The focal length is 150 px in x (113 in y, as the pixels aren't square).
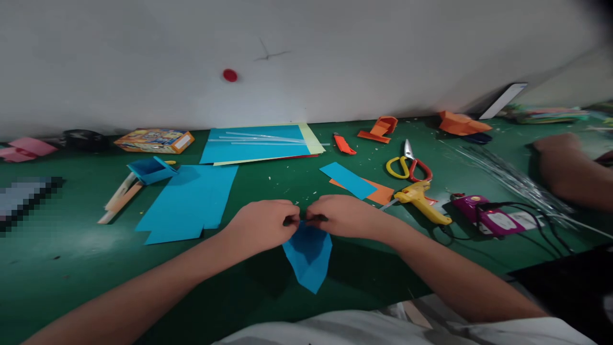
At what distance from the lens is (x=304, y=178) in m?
0.387

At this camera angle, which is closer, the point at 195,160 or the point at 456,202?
the point at 456,202

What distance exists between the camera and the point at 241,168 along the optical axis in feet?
1.303

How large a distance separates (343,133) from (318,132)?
0.090 meters

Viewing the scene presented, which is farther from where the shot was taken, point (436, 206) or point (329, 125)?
point (329, 125)

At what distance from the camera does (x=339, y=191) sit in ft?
1.189

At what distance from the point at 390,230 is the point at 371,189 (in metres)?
0.184

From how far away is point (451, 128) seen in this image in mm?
549

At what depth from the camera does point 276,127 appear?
1.752ft

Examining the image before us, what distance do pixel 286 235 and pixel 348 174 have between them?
26.4cm

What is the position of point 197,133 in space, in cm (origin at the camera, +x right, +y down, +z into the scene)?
(-33.9, -17.7, 49.6)

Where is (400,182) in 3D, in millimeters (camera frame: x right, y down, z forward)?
(249, 28, 384)

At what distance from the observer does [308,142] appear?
0.483m

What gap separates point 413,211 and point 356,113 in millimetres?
488

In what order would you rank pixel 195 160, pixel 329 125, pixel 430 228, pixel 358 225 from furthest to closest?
pixel 329 125 > pixel 195 160 > pixel 430 228 > pixel 358 225

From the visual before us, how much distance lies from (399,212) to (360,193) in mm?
94

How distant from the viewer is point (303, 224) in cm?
27.4

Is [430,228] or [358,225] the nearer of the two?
[358,225]

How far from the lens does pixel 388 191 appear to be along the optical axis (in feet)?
1.192

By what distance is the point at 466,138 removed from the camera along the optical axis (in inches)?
21.22

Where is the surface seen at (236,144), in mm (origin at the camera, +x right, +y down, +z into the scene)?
(-194, -119, 456)

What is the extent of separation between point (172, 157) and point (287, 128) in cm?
36.0

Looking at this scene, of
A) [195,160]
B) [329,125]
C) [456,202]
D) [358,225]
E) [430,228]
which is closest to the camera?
[358,225]
